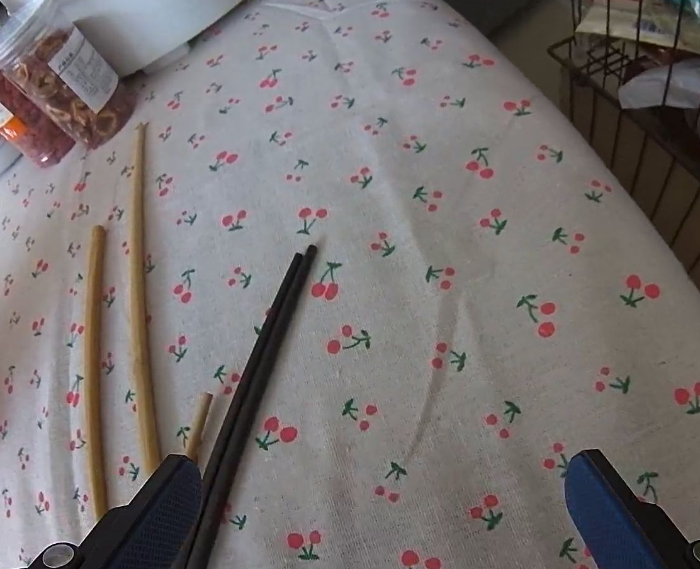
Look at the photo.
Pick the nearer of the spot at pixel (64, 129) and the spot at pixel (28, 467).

The spot at pixel (28, 467).

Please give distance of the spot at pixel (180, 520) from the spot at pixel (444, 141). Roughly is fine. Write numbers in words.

Nineteen centimetres.

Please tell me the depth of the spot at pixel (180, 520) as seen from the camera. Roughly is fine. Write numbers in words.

Ten centimetres.

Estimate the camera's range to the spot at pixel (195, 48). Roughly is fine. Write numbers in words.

Thirty-two centimetres.

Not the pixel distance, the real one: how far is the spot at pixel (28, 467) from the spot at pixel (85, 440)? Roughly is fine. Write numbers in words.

Six centimetres.

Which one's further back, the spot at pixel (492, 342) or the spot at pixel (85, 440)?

The spot at pixel (85, 440).

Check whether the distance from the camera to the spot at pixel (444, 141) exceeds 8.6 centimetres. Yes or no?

Yes.

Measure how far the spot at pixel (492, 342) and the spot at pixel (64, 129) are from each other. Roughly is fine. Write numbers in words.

Thirty-three centimetres.

